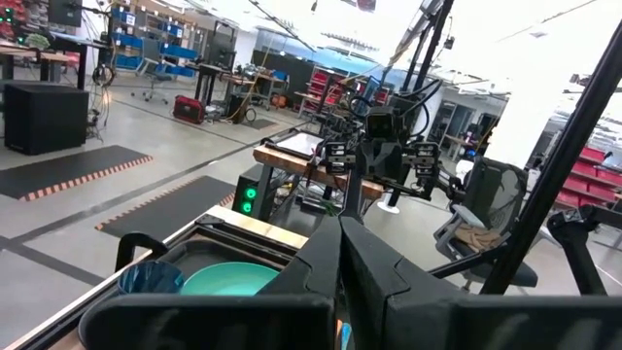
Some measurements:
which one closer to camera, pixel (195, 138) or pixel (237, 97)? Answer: Pixel (195, 138).
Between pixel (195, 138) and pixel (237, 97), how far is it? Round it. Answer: 1.6 m.
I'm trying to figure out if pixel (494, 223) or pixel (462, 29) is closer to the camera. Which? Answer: Pixel (494, 223).
